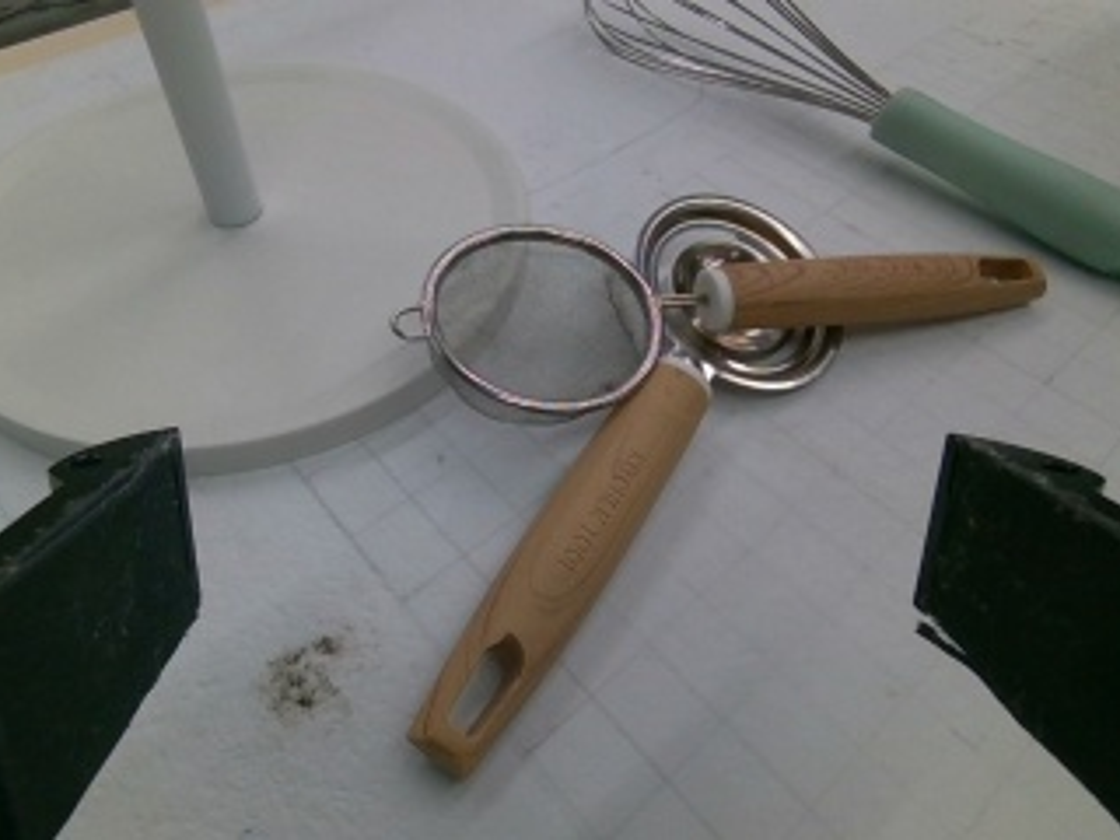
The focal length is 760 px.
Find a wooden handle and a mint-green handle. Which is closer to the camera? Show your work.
Wooden handle: at (925, 288), depth ~ 23.5 cm
Mint-green handle: at (1065, 204), depth ~ 26.1 cm
Depths: 23.5 < 26.1
Closer to the camera: wooden handle
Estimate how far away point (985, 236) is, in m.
0.28
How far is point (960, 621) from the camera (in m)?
0.09
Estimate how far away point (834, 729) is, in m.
0.17
